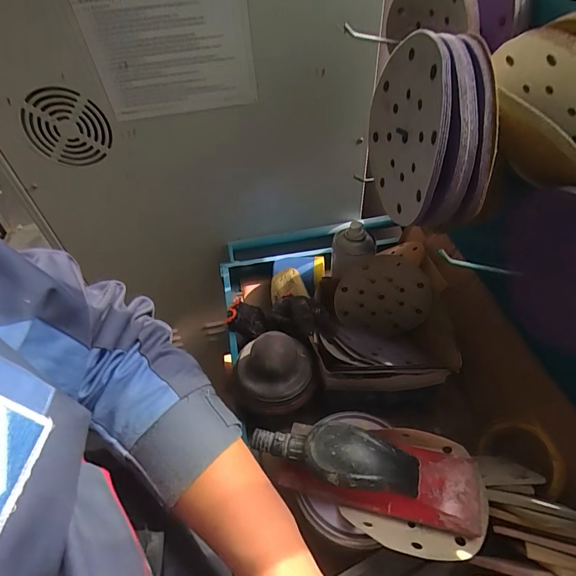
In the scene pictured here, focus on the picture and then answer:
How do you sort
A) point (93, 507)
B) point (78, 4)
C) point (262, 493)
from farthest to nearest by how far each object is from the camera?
point (78, 4) → point (262, 493) → point (93, 507)

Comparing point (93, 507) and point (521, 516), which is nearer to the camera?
point (93, 507)

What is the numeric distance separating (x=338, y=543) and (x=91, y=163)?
0.628 meters

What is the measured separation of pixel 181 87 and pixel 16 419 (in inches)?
20.56

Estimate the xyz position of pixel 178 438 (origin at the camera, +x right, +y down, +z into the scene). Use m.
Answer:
(-0.077, 0.106, 0.271)

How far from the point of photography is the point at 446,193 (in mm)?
278

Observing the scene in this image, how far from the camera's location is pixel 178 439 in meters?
0.270

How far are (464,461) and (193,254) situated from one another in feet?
2.276

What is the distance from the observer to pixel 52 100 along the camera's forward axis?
1.774ft

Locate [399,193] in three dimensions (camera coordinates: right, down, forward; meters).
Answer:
(0.099, -0.083, 0.338)

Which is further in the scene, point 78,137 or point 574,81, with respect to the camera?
point 78,137

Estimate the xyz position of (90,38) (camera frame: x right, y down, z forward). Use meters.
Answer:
(-0.264, -0.334, 0.512)

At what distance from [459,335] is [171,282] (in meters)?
0.648

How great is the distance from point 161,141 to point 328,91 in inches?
12.77

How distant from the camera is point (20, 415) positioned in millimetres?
170

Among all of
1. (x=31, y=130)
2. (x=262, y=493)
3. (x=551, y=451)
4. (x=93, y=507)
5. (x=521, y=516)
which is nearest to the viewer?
(x=93, y=507)

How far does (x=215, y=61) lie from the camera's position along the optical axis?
0.526 m

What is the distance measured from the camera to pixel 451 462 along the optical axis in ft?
1.268

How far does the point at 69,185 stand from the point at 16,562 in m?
0.611

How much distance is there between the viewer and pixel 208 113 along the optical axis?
0.585 metres

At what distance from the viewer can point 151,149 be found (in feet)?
2.173

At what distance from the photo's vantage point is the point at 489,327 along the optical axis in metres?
0.625

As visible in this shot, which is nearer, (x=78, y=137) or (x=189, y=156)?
(x=78, y=137)
